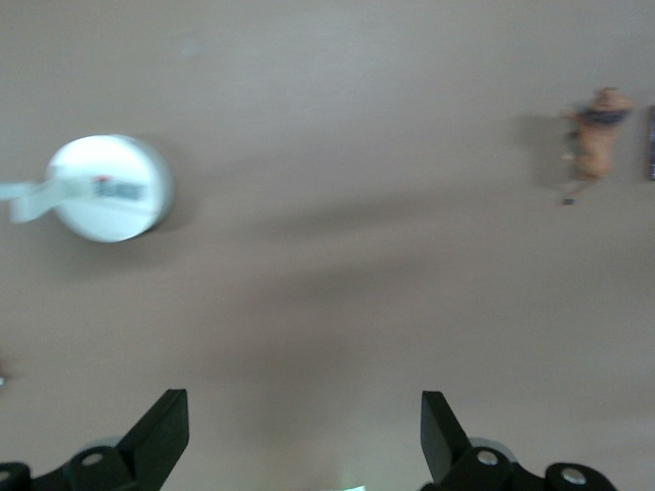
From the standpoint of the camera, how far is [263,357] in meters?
0.540

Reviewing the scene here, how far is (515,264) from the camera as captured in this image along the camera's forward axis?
1.646ft

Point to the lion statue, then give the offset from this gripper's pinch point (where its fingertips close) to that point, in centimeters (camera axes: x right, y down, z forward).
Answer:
(598,131), offset (29.2, -18.7, 24.9)

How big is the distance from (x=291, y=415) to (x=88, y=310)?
31.1 centimetres

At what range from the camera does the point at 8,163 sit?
0.460m

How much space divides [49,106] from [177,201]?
170 millimetres

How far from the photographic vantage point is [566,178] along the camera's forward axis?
1.538 ft

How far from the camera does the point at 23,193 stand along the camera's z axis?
0.343m

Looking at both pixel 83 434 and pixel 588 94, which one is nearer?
pixel 588 94

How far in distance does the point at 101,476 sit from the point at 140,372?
1.674ft

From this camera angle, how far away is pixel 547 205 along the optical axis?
0.479 m

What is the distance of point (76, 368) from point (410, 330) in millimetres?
464

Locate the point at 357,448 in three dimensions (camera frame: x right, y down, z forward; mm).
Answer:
(40, 296, 588)

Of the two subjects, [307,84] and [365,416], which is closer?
[307,84]

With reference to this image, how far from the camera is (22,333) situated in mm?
529

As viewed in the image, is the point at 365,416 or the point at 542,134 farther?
the point at 365,416

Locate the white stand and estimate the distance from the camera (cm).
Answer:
(107, 189), 43.9 cm

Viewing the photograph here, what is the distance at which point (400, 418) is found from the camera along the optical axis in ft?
1.878

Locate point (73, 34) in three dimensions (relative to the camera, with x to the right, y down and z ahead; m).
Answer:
(-0.275, -0.231, 0.420)
